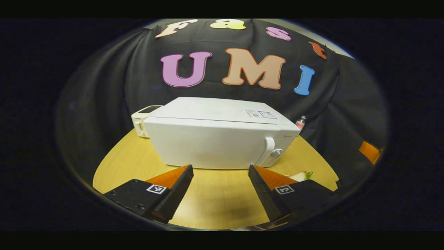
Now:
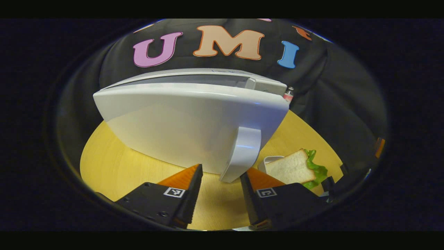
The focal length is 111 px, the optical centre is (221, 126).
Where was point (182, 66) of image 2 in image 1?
[212, 93]
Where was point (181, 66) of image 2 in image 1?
[211, 91]
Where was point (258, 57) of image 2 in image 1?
[278, 86]
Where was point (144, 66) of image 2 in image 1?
[174, 86]
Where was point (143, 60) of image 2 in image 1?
[173, 79]
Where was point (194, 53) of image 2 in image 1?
[223, 80]
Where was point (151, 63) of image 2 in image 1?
[181, 84]
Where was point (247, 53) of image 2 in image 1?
[269, 82]
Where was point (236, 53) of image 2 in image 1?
[260, 82]
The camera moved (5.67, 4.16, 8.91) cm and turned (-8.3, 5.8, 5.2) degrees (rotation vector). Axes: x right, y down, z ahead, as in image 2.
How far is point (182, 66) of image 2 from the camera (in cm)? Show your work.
Same point in image 1: (212, 93)
Lens distortion: too large to triangulate
Depth by eye ≈ 45.7 cm
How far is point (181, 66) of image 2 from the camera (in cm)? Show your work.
Same point in image 1: (211, 91)
Lens distortion: too large to triangulate
Depth by eye ≈ 45.3 cm
